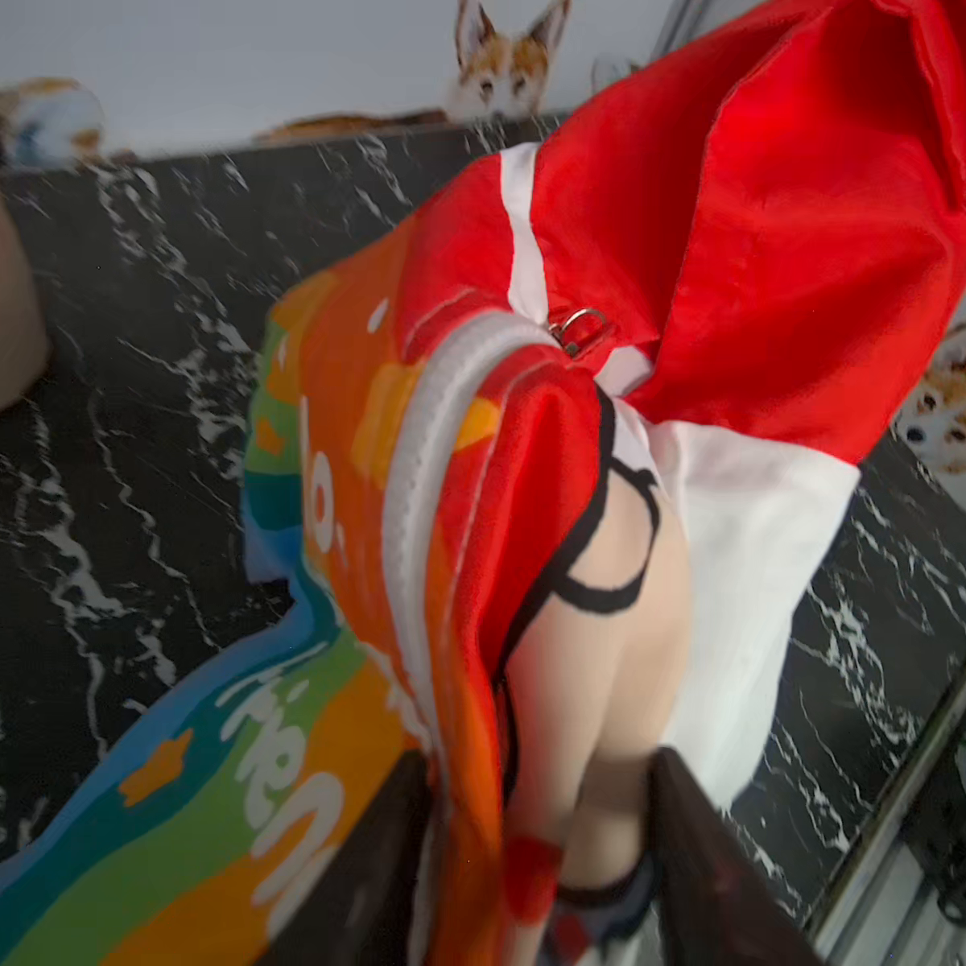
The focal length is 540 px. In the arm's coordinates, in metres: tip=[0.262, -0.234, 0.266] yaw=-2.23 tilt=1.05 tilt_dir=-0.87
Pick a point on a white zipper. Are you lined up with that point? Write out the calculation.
White zipper: pixel (424, 468)
Spot straight below the gripper: (546, 777)
Gap right in the image ~ -0.030 m
Gap up in the image ~ 0.039 m
Image right, in the arm's axes = (cos(yaw), sin(yaw)) = (cos(-2.23), sin(-2.23)) = (-0.612, -0.790)
Image up, in the arm's axes = (-sin(yaw), cos(yaw)) = (0.790, -0.612)
Move = gap right * image right + gap up * image up = -0.030 * (-0.612, -0.790) + 0.039 * (0.790, -0.612) = (0.049, 0.000) m
New position = tip + move = (0.262, -0.234) + (0.049, 0.000) = (0.311, -0.234) m
Length of the move = sqrt(0.049**2 + 0.000**2) = 0.049 m
Lined up (within 0.02 m)? 0.049 >= 0.02, so no
